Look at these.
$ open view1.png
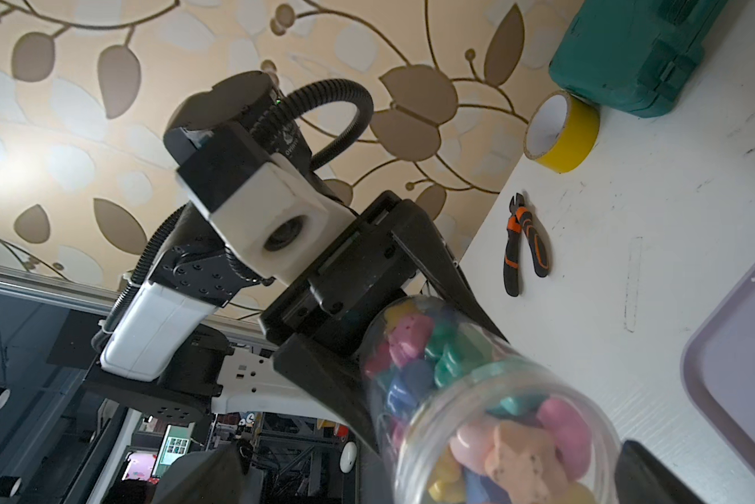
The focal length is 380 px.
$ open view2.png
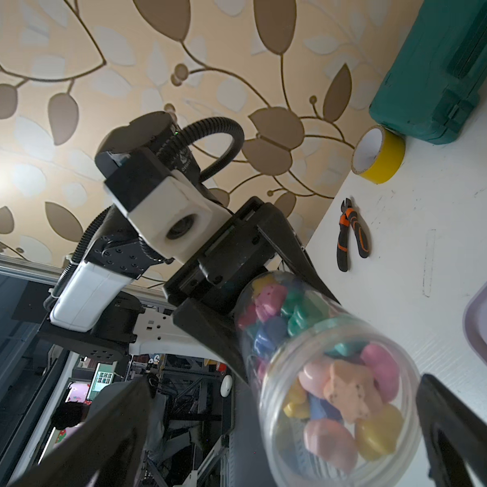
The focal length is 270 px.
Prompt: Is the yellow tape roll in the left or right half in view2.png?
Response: right

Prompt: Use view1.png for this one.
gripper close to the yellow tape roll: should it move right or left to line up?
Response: right

